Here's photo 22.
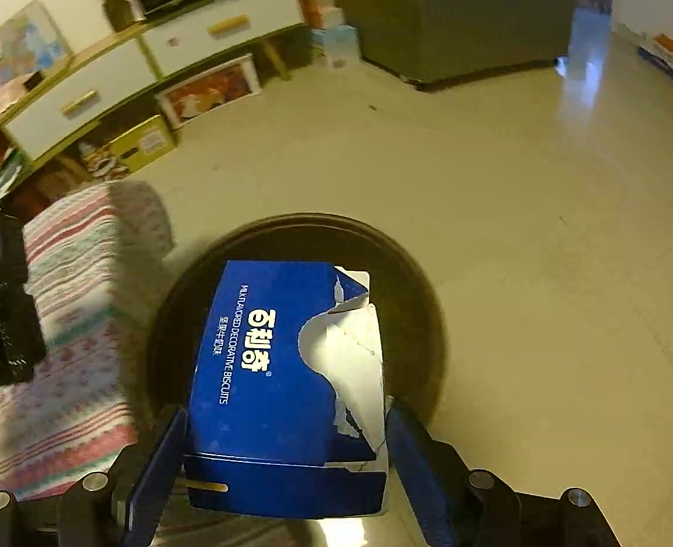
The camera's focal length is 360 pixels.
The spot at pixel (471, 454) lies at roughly 17.1 in from the camera.
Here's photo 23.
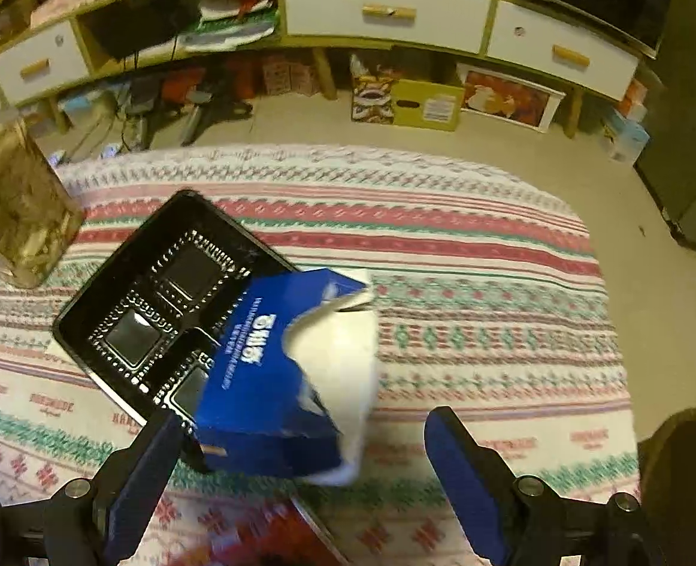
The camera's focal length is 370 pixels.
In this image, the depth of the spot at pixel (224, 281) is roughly 7.6 in.
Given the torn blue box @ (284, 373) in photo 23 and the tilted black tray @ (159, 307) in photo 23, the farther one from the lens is the tilted black tray.
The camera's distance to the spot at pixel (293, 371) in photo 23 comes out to 5.5 in.
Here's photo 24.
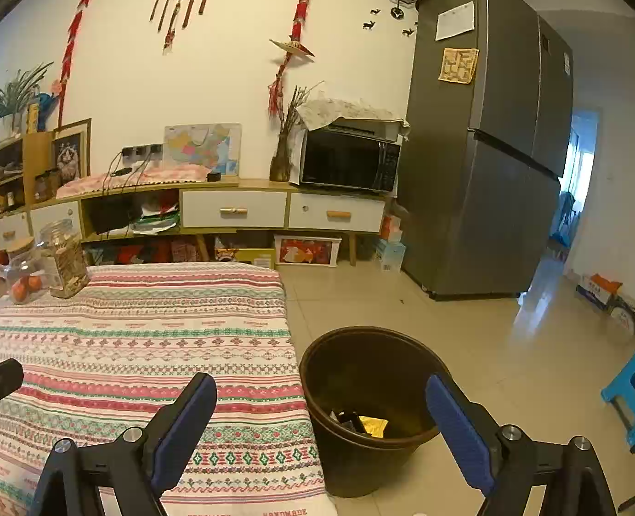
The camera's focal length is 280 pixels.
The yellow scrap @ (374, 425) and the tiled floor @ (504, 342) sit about 32.3 in from each other.
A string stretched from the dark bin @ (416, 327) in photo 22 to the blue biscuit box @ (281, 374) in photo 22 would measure 7.5 in.
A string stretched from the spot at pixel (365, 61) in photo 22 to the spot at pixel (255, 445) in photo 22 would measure 51.6 in.
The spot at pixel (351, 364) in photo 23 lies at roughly 5.8 in from the camera.
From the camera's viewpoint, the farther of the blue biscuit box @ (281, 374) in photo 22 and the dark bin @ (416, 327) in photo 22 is the dark bin.
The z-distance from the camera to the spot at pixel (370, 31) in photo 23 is 28.0 in.
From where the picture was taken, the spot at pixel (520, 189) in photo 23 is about 11.5 in away.
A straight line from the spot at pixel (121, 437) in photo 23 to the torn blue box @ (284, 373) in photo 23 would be 4.6 in long.
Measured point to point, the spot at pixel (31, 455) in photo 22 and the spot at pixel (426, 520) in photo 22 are 12.8 in apart.
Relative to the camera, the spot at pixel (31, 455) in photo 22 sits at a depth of 7.8 in.
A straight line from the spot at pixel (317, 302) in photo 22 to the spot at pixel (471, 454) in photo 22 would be 16.8 in long.
